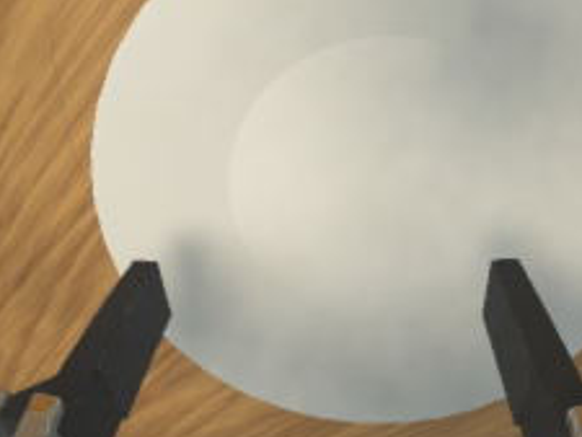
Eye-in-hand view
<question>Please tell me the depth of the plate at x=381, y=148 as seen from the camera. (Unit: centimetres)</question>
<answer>approximately 14.2cm</answer>
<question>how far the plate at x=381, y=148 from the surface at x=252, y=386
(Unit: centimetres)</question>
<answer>approximately 9.8cm</answer>
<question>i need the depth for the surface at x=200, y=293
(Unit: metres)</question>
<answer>approximately 0.166m</answer>
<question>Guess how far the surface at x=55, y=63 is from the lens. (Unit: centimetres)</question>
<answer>approximately 14.6cm</answer>
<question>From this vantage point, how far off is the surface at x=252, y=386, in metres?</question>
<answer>approximately 0.176m</answer>
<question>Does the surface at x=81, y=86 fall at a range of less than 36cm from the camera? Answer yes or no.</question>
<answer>yes</answer>
